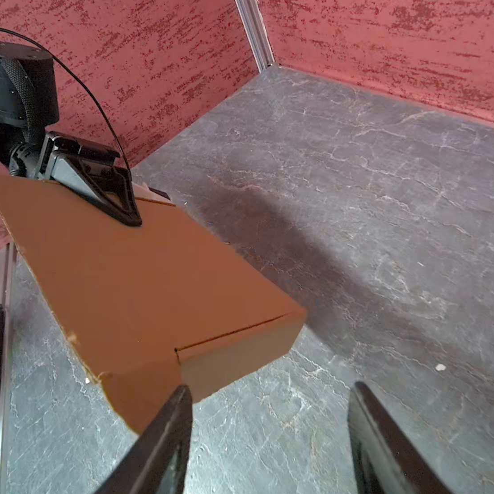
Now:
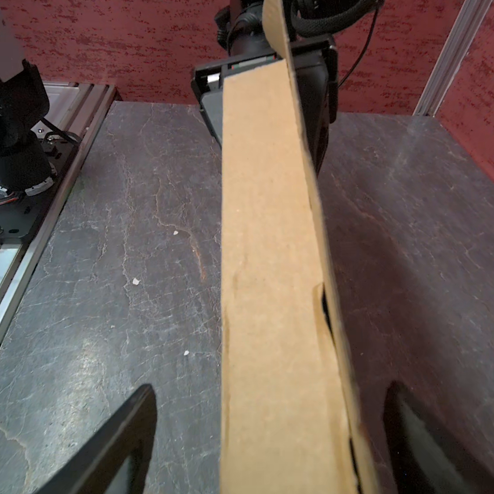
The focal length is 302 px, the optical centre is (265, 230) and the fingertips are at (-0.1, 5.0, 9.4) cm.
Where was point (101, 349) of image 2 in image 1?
[81, 451]
